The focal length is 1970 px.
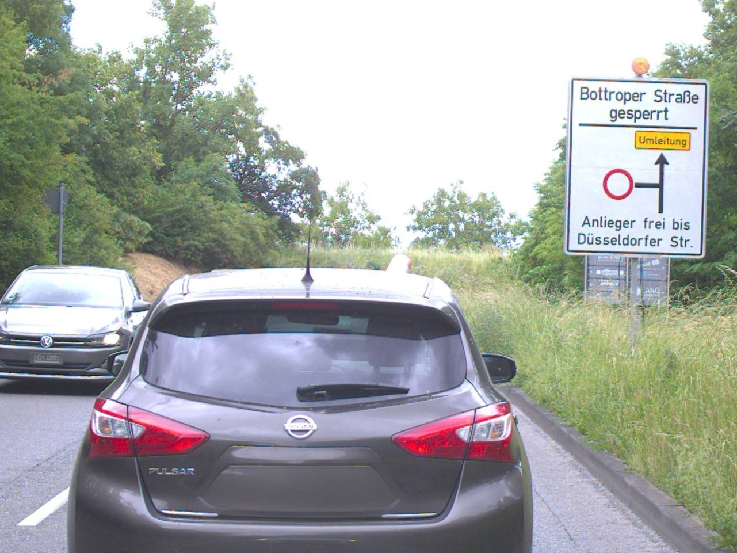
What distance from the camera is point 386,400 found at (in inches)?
276

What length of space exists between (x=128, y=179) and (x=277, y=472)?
53661 mm

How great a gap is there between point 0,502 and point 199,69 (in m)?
66.8

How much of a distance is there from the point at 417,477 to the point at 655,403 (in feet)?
24.0

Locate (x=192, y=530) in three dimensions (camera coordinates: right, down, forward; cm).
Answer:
(-62, 89, 698)

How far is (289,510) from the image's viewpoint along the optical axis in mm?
7010

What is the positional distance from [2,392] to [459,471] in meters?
15.7

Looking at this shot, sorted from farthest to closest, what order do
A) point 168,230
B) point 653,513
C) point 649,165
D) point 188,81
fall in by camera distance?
point 188,81 → point 168,230 → point 649,165 → point 653,513

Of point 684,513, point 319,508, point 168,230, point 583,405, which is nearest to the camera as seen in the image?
point 319,508

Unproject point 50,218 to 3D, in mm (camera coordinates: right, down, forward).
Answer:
(-6172, -1117, 38382)

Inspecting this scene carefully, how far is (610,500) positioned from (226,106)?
63.4 m

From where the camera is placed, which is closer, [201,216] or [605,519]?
[605,519]

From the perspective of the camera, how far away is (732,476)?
10.7 metres

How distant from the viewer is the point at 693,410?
13246 millimetres

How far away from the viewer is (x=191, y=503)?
696 cm

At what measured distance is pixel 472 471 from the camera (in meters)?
7.01

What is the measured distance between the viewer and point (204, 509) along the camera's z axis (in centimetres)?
699

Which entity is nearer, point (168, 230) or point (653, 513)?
point (653, 513)

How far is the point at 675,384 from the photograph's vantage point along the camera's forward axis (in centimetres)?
1350

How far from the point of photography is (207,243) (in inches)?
2816

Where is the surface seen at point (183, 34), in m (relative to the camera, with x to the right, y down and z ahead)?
(-7.35, -9.59, 78.81)

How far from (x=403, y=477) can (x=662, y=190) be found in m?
15.6

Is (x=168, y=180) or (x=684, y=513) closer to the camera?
(x=684, y=513)
